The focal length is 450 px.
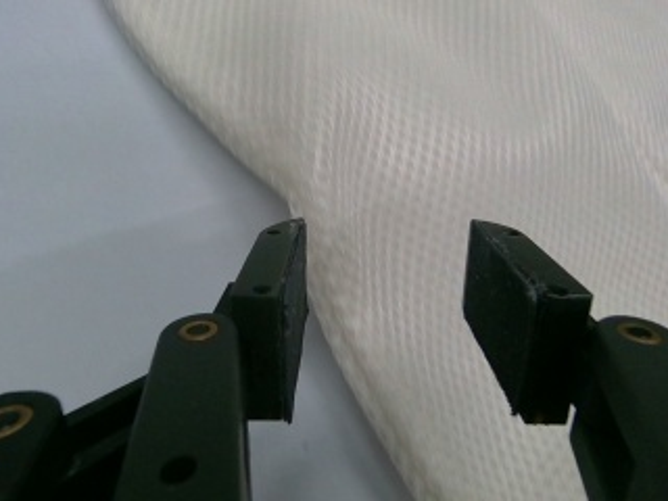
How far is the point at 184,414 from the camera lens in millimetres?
56

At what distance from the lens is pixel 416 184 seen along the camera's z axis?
0.17 m

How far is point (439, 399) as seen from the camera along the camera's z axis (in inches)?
5.80

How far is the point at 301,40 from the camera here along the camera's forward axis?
0.17 m

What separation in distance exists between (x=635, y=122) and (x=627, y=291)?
9.6 centimetres

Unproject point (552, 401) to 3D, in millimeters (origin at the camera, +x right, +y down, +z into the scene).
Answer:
(38, 26, 78)

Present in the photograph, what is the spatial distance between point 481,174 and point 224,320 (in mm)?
139

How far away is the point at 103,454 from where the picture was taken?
64mm

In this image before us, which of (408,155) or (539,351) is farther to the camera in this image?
(408,155)

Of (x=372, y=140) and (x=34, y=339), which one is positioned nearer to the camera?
(x=34, y=339)

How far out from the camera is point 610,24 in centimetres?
24.9

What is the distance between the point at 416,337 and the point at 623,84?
18.8 cm

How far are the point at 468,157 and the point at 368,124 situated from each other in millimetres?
44

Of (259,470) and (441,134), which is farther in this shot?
(441,134)

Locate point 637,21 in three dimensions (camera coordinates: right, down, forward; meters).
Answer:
(0.176, -0.132, 0.257)

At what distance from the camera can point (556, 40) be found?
0.22 meters

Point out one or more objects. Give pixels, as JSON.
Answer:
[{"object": "mesh", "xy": [545, 134]}]

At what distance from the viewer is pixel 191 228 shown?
14.8 cm
